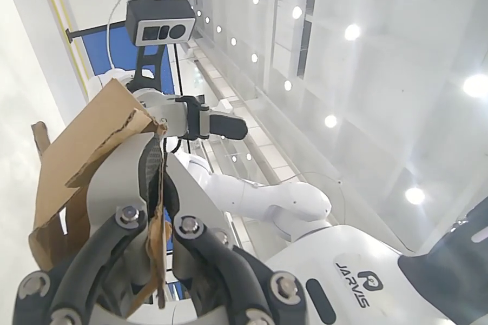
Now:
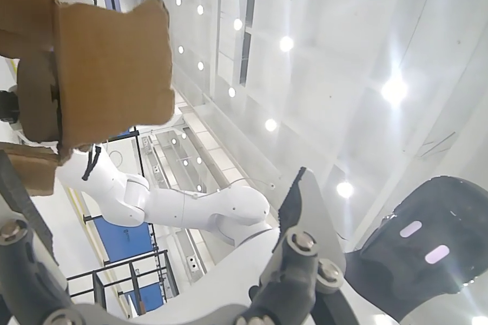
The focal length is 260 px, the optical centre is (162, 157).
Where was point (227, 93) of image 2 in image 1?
[282, 86]
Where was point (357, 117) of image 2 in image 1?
[433, 114]
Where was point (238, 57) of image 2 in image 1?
[296, 47]
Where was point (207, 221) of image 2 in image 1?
[264, 212]
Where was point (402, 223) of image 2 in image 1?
[474, 228]
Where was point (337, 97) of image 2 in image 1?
[410, 91]
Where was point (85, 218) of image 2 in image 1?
hidden
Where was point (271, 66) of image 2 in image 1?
[333, 56]
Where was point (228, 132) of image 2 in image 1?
[281, 127]
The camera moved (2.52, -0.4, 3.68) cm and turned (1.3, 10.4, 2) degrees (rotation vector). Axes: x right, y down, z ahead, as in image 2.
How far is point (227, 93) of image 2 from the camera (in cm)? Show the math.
Match in image 1: (282, 86)
Lens distortion: small
Without the rotation = (282, 86) rotated by (-1.3, -10.4, -2) degrees = (226, 93)
Disparity in x = 226 - 227 = -1 px, too small to triangulate
Estimated depth ~ 635.1 cm
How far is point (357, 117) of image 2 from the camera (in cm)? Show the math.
Match in image 1: (433, 114)
Lens distortion: too large to triangulate
Estimated depth ~ 385.7 cm
